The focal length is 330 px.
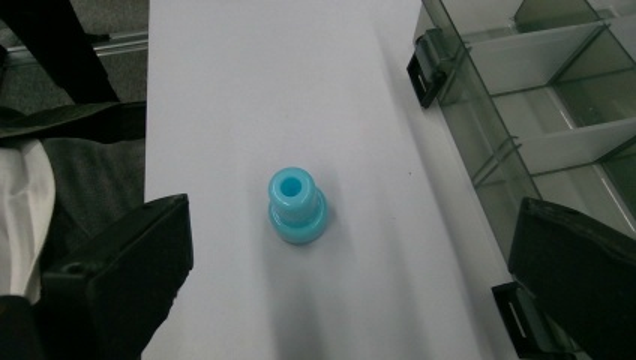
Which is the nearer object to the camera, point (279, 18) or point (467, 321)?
point (467, 321)

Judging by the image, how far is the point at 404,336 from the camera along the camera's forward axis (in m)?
0.133

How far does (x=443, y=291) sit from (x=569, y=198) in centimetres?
7.7

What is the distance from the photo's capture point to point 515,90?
177 mm

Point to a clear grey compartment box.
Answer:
(540, 113)

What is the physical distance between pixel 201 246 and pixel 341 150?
0.083m

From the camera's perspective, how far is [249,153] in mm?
171

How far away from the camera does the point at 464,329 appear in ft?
0.435

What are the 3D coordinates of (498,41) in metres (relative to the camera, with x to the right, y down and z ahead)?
(0.078, -0.060, 0.139)

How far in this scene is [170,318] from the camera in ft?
0.457

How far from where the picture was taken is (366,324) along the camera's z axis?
135 mm

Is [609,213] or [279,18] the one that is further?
[279,18]

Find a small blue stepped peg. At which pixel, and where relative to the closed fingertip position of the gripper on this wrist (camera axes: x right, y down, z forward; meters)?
(297, 204), offset (-0.016, 0.003, 0.006)

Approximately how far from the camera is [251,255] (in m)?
0.149

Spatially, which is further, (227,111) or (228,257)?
(227,111)

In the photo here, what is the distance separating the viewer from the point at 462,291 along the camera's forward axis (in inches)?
5.46

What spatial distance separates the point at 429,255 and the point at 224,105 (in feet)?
0.438

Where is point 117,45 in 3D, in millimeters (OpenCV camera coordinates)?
(-701, -471, 1136)

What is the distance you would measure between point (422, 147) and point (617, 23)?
0.322 feet
